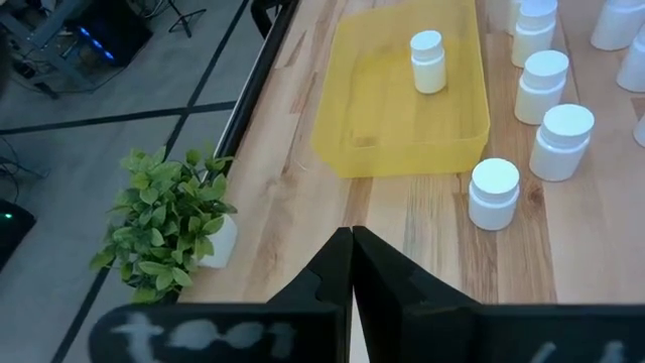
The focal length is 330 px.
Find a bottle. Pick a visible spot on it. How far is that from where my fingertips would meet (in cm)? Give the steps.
Where the fingertips would meet: pixel (355, 241), depth ≈ 11.0 cm
Bottle: pixel (562, 135), depth ≈ 27.0 cm
Ahead = object depth - fingertip depth = 27.0 - 11.0 = 16.0 cm
Right of the fingertips ≈ 18.9 cm
Down from the fingertips ≈ -6.0 cm
Distance = √(ahead² + right² + down²) = √(16.0² + 18.9² + (-6.0)²) = 25.5 cm
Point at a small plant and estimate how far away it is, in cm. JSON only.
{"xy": [171, 210], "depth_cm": 32.4}
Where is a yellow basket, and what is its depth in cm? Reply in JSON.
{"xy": [393, 131], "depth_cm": 42.4}
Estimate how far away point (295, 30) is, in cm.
63.6
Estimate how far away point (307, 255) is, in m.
0.373
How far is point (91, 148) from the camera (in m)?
2.195
